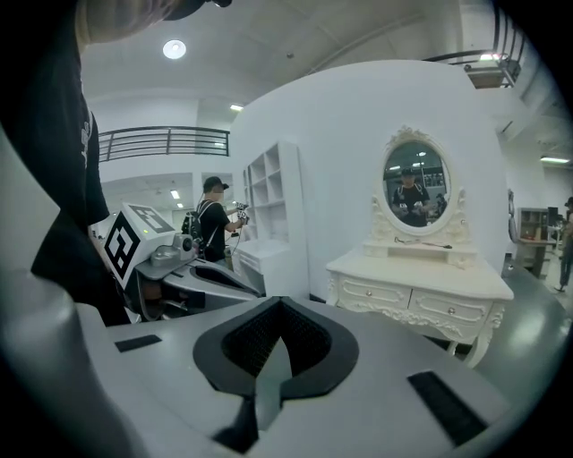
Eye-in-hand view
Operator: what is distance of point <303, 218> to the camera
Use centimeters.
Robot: 137.0 centimeters
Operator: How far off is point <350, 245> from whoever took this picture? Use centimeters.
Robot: 104.4 centimeters
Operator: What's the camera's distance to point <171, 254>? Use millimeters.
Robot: 133 millimeters
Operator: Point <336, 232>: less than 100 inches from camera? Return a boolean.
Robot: true
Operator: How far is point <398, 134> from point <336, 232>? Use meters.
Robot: 0.829 meters
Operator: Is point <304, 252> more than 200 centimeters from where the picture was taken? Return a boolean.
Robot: false
